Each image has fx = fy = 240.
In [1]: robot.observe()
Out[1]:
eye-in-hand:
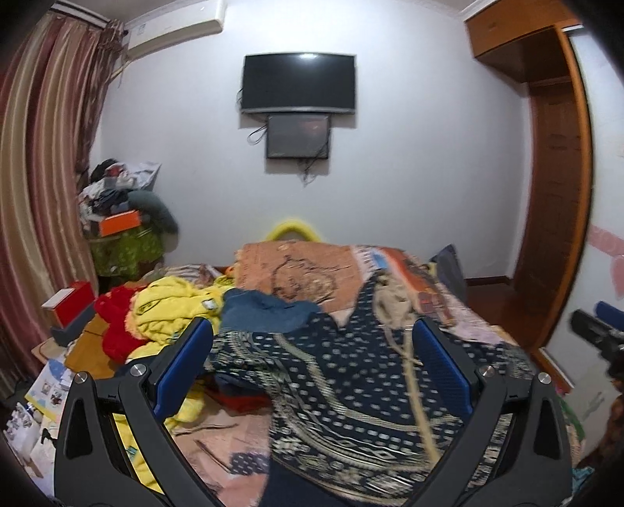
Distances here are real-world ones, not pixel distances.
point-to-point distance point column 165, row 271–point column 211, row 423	0.91 meters
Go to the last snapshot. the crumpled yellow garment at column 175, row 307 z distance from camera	0.51 meters
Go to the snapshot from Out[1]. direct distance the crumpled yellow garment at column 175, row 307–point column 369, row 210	1.37 meters
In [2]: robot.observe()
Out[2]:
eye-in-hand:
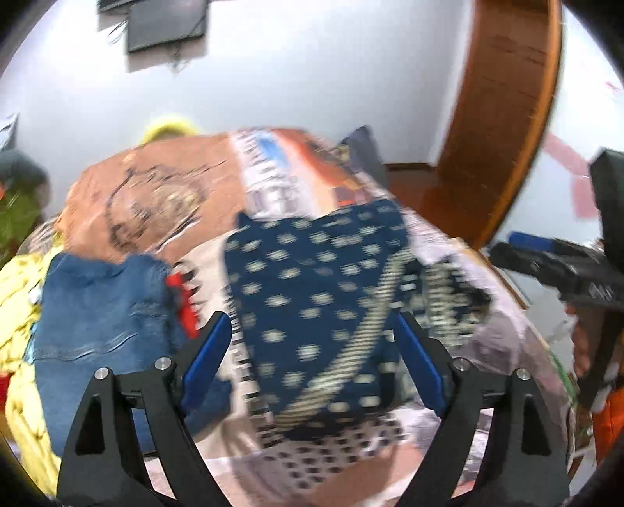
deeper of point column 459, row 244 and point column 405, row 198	point column 405, row 198
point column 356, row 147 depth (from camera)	1.35 meters
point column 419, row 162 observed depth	1.92 meters
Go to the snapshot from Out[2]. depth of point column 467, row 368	0.07 meters
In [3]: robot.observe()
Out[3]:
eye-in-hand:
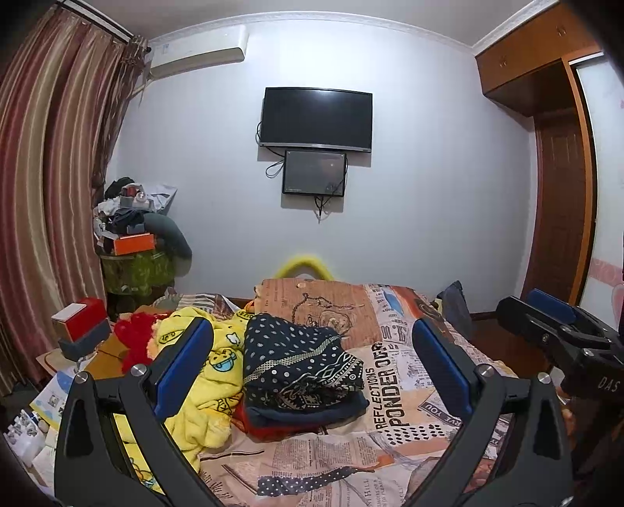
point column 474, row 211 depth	1.60 meters
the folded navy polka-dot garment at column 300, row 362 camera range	0.39 meters
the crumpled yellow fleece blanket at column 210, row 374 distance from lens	0.46 meters
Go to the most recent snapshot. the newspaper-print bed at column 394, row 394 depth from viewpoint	0.45 meters
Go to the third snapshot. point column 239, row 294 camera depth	1.72 meters
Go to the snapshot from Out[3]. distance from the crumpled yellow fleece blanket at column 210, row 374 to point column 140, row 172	1.83 meters
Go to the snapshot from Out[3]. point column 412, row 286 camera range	1.72 meters
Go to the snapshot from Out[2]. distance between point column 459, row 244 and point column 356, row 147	1.12 meters
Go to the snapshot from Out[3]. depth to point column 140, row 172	1.51 meters
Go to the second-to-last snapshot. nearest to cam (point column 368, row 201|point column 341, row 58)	point column 368, row 201
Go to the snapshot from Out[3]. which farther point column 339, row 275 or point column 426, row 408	point column 339, row 275
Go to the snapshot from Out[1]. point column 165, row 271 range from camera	1.02 meters
